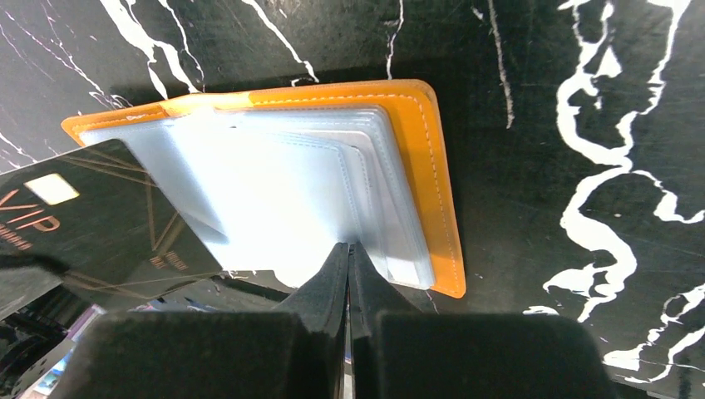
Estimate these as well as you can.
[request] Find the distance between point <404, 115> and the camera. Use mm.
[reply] Roughly 93 mm.
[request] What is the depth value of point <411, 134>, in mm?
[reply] Roughly 96 mm.
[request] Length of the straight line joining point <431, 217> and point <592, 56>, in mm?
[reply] Roughly 62 mm.
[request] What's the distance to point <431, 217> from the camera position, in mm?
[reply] Roughly 119 mm.
